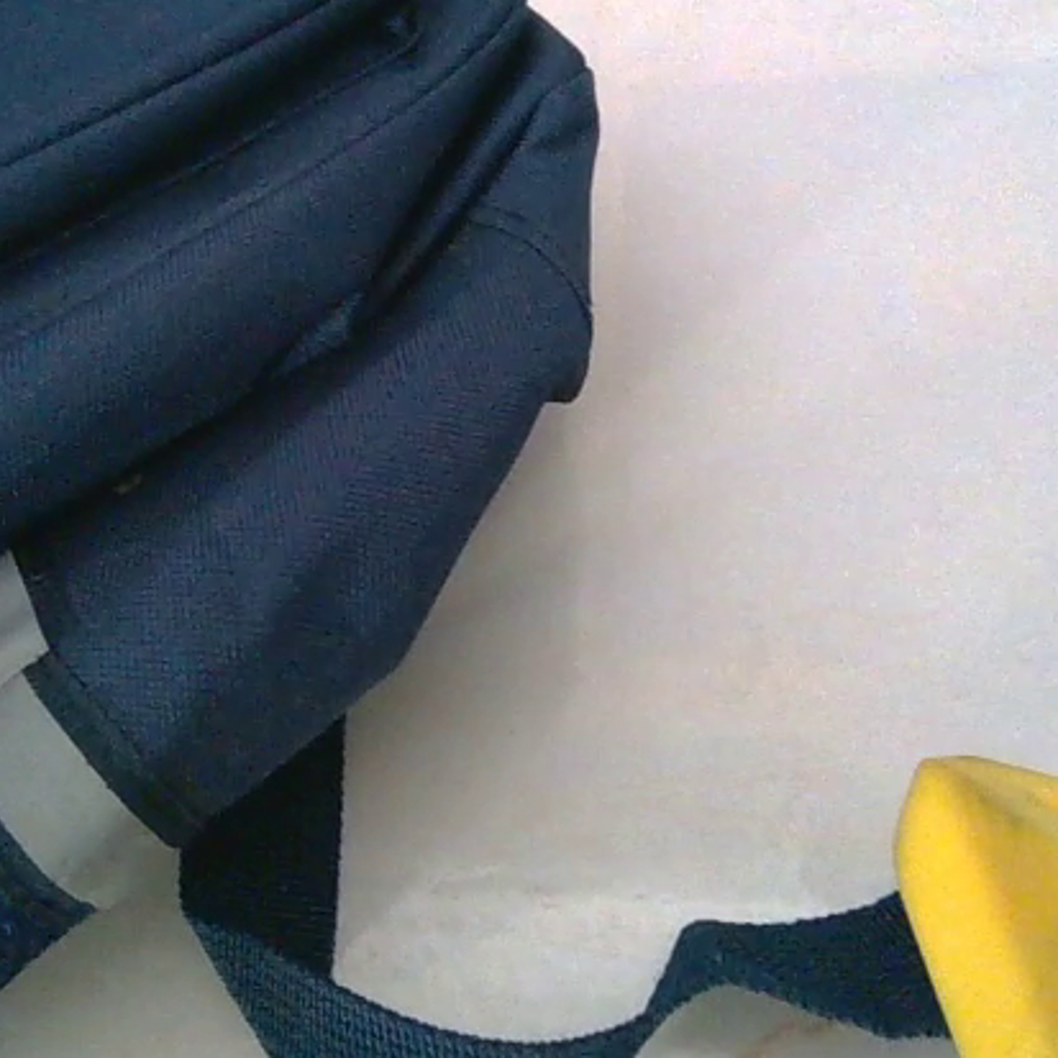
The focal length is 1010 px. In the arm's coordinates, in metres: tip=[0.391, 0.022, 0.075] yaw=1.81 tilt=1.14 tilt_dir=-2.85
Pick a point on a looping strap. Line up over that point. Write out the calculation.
Looping strap: pixel (311, 956)
Spot straight below the gripper: (445, 951)
Error right in the picture: about -0.020 m
Error up in the picture: about 0.000 m
Picture right, in the arm's axes = (cos(yaw), sin(yaw)) = (cos(1.81), sin(1.81)) = (-0.237, 0.972)
Picture up, in the arm's axes = (-sin(yaw), cos(yaw)) = (-0.972, -0.237)
Move = error right * picture right + error up * picture up = -0.020 * (-0.237, 0.972) + 0.000 * (-0.972, -0.237) = (0.005, -0.019) m
New position = tip + move = (0.391, 0.022) + (0.005, -0.019) = (0.396, 0.003) m
Distance to move = sqrt(0.005^2 + (-0.019)^2) = 0.01965 m
Lined up already (within 0.02 m)? 0.01965 < 0.02, so yes
